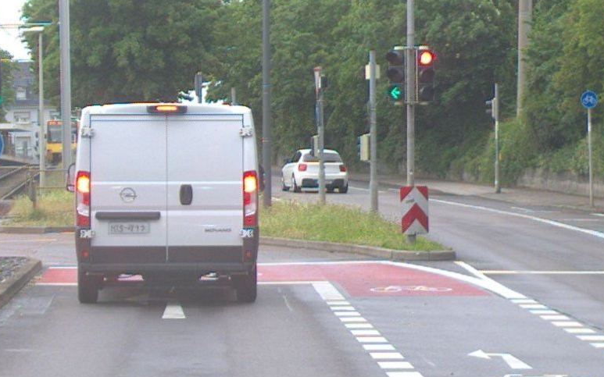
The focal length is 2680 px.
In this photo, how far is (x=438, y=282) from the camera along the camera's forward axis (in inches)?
1327

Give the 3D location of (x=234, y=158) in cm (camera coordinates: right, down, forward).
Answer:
(-73, -33, 2896)

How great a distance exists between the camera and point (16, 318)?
26897mm

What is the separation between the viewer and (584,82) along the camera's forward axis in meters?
71.3

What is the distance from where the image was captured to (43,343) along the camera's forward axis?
75.8ft

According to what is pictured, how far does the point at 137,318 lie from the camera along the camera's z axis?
87.8 ft

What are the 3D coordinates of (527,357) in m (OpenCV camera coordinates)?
(1.80, 1.35, 21.48)

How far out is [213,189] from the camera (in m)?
28.9

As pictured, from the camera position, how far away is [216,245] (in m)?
28.9

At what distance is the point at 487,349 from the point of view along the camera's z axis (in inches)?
889

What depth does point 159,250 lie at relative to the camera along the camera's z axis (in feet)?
95.4
